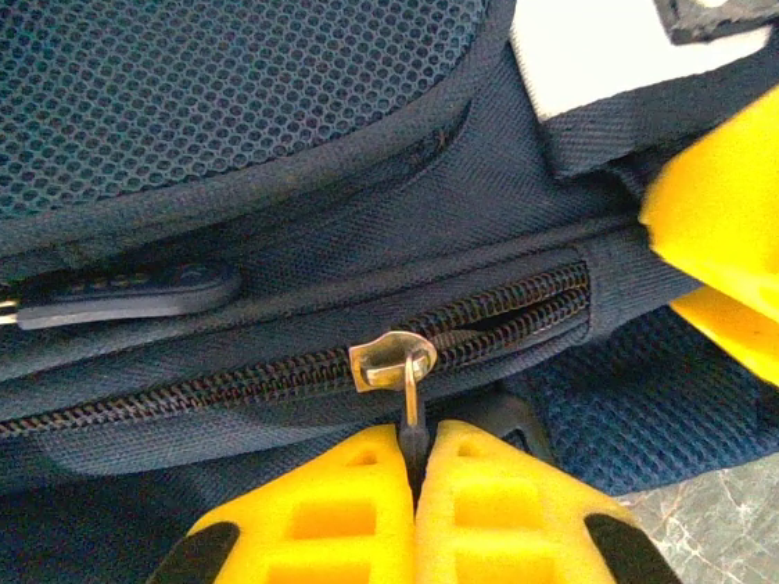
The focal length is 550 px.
Which way would you flick the woven strap @ (600, 125), left or right from the camera's view, to widen its gap to the zip @ (261, 383)?
Answer: right
If y coordinates were measured upward from the bottom edge of the photo, which of the woven strap @ (600, 125) or the zip @ (261, 383) would have the smaller y?
Answer: the zip
If the robot exchanged the positions of the zip @ (261, 383) and the woven strap @ (600, 125), would the zip @ (261, 383) appear on the left or right of the woven strap @ (600, 125)?
Answer: right
